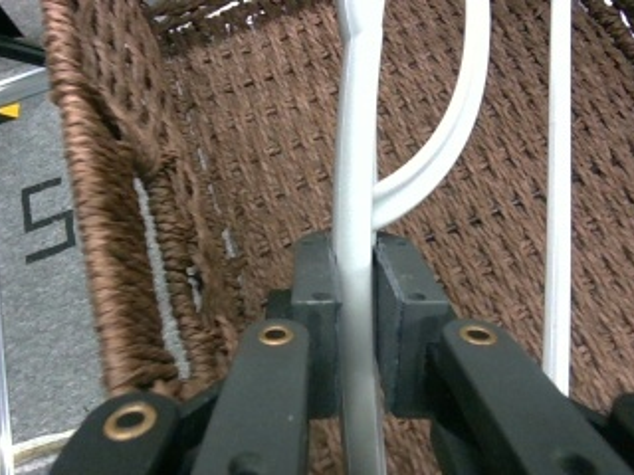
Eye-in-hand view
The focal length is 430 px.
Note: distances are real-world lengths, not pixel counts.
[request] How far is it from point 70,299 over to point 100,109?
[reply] I get 36.9 in.
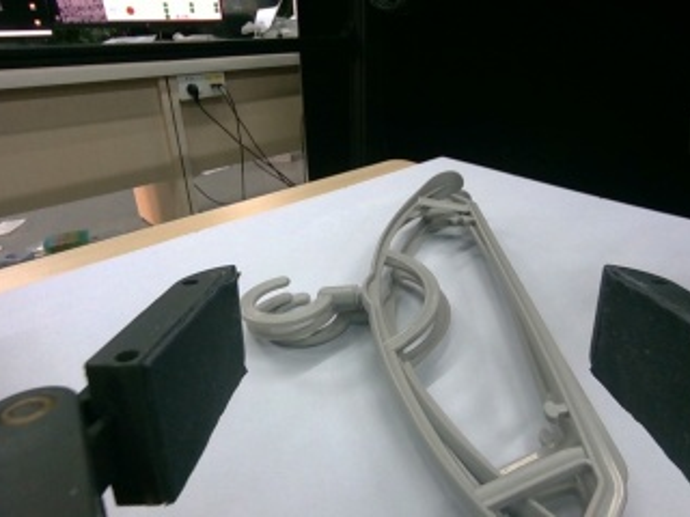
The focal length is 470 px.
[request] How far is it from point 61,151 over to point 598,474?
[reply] I get 66.8 in.
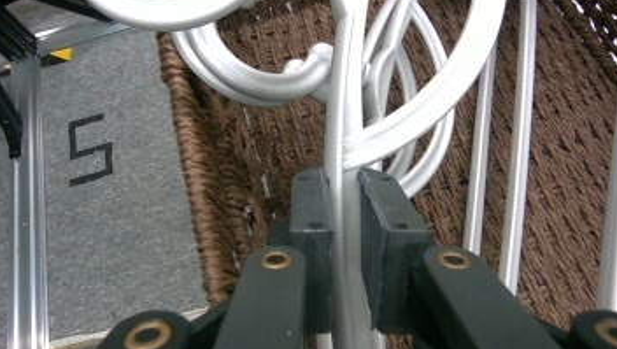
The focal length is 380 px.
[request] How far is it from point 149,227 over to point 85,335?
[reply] I get 10.8 in.
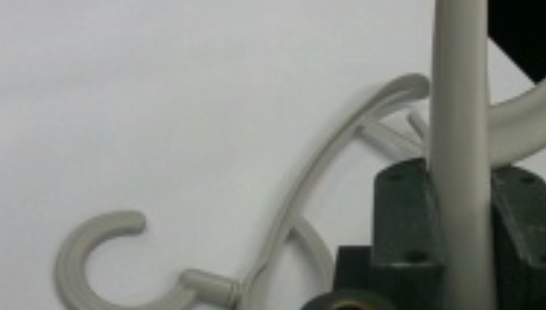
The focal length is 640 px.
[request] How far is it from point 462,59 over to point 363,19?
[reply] I get 17.4 in.
